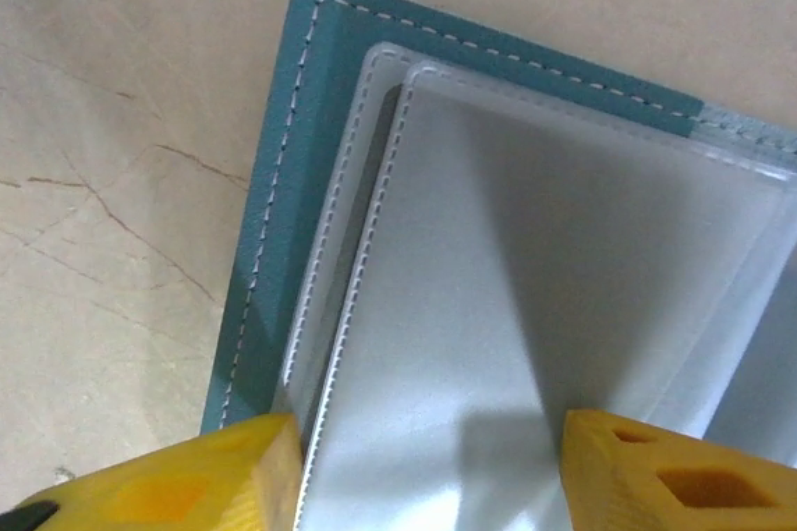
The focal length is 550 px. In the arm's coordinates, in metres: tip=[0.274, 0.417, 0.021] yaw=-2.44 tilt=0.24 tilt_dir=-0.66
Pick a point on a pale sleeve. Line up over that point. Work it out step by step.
Pale sleeve: at (429, 485)
Going straight down, the gripper lands at: (432, 425)
Offset right in the picture ≈ -0.001 m
Offset up in the picture ≈ -0.012 m
Picture right, in the arm's axes = (cos(yaw), sin(yaw)) = (cos(-2.44), sin(-2.44)) = (-0.764, -0.645)
Picture up, in the arm's axes = (-sin(yaw), cos(yaw)) = (0.645, -0.764)
Move = offset right × picture right + offset up × picture up = -0.001 × (-0.764, -0.645) + (-0.012) × (0.645, -0.764) = (-0.007, 0.010) m
New position = tip + move = (0.274, 0.417) + (-0.007, 0.010) = (0.267, 0.427) m
Distance to move = √((-0.007)² + 0.010²) = 0.012 m
Lined up already (within 0.02 m)? 0.012 < 0.02, so yes
